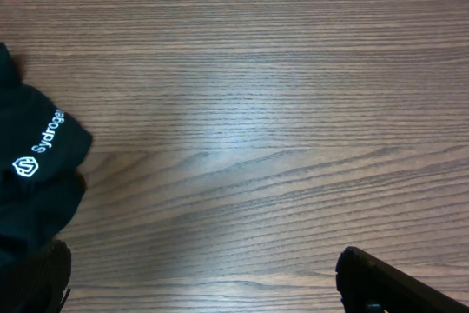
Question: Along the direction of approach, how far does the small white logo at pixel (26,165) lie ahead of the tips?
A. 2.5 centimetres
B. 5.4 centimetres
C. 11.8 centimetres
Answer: C. 11.8 centimetres

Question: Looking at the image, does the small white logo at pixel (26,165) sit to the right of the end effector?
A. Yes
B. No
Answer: B. No

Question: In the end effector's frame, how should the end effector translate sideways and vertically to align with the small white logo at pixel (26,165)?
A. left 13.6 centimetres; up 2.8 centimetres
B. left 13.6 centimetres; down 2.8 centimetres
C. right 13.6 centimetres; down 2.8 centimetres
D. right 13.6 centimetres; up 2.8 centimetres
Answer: B. left 13.6 centimetres; down 2.8 centimetres

